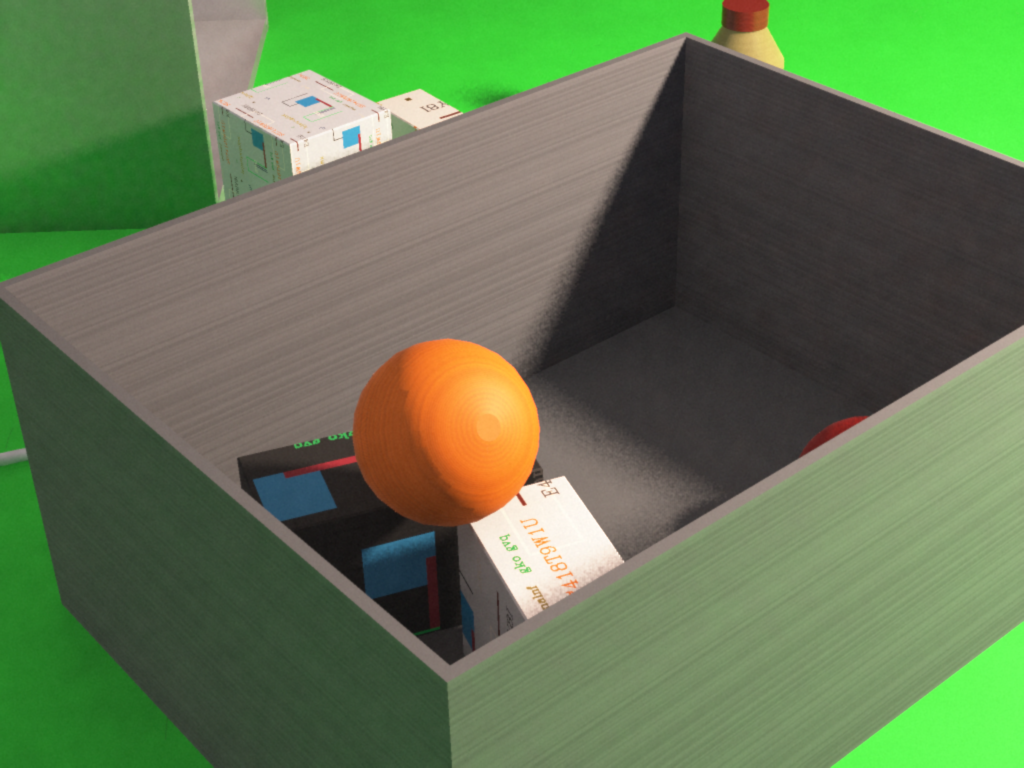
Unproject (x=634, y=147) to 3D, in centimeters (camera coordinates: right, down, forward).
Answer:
(6.6, -12.7, 86.8)

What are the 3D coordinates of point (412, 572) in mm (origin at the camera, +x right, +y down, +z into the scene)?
(-43, 82, 697)

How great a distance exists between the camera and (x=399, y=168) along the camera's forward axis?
0.76 meters

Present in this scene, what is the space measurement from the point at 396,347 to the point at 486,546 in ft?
0.65

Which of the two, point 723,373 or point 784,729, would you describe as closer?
point 784,729

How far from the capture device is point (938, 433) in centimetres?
59.3

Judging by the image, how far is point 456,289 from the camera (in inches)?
32.44

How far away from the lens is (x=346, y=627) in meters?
0.50

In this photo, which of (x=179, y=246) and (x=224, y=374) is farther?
(x=224, y=374)

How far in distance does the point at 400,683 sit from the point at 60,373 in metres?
0.22

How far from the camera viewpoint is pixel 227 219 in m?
0.71

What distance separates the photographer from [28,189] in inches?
40.64

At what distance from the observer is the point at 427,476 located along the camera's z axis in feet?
1.99

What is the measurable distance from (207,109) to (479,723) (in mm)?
790

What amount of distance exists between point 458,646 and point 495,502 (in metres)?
0.12

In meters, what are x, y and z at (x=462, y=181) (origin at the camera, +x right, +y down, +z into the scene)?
(-0.024, -0.100, 0.795)

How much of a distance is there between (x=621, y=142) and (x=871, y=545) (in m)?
0.33

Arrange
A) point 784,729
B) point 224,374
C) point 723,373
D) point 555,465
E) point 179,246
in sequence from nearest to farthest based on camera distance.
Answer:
1. point 784,729
2. point 179,246
3. point 224,374
4. point 555,465
5. point 723,373

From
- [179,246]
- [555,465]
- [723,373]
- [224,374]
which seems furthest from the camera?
[723,373]

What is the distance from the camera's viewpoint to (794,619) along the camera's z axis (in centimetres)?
58.1

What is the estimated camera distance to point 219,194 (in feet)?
3.49

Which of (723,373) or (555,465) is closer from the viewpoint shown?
(555,465)

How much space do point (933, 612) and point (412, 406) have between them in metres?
0.23
